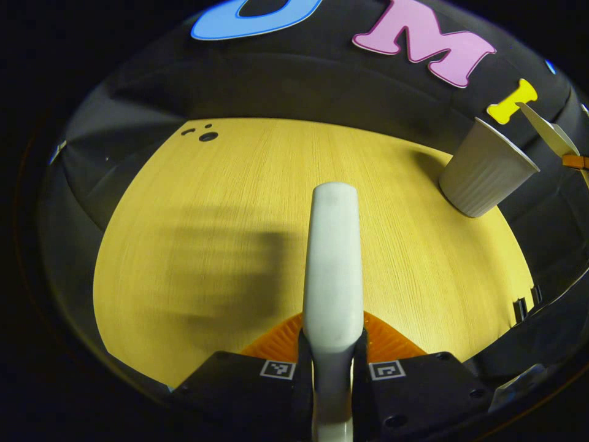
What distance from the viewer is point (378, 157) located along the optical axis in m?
0.47

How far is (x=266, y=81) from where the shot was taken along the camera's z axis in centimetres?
39.0

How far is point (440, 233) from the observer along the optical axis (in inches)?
13.16

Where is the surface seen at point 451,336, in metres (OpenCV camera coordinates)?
(0.257, 0.231, 0.198)

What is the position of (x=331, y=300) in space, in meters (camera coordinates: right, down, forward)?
(0.019, 0.051, 0.102)

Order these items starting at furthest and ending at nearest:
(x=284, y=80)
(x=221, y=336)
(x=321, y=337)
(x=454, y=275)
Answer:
(x=284, y=80)
(x=454, y=275)
(x=221, y=336)
(x=321, y=337)

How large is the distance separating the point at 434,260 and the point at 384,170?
0.28 meters

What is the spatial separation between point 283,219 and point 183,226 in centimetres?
17.5

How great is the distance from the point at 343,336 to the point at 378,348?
21 mm

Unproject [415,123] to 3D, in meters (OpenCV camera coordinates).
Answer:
(0.377, -0.372, 0.478)

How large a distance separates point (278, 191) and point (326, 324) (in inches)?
11.83

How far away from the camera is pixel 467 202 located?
0.35 metres

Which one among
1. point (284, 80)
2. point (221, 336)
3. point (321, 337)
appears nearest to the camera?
point (321, 337)

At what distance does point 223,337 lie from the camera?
20.4 centimetres

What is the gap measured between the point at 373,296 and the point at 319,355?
200 millimetres

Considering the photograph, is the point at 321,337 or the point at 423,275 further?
the point at 423,275

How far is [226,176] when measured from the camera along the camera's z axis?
0.38 metres

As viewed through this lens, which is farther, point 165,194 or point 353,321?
point 165,194

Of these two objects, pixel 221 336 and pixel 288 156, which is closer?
pixel 221 336

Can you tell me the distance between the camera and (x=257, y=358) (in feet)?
0.23

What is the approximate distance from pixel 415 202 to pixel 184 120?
759mm

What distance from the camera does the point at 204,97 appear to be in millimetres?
430

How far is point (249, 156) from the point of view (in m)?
0.42
